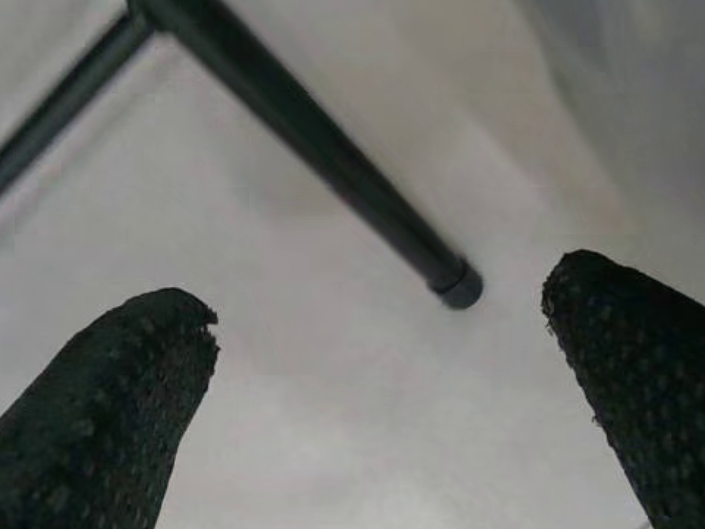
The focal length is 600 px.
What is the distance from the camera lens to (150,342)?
79 millimetres

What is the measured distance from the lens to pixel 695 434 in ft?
0.220

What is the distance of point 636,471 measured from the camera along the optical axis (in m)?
0.078

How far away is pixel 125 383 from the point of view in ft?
0.230

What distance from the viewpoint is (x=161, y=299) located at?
9.0 centimetres

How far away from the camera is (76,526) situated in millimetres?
61

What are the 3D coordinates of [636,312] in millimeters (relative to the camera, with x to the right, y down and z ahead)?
(37, 6, 78)

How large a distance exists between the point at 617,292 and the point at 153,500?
0.224 ft

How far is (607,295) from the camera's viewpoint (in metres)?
0.084

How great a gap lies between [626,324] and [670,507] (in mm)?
22

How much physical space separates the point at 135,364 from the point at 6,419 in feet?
0.048

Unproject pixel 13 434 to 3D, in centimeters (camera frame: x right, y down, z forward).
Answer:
(-3.5, 1.8, 6.2)

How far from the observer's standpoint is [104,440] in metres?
0.065

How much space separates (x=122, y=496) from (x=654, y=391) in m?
0.065

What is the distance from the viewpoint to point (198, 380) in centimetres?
9.7

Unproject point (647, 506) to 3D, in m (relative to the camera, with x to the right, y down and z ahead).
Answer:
(0.037, 0.031, 0.077)
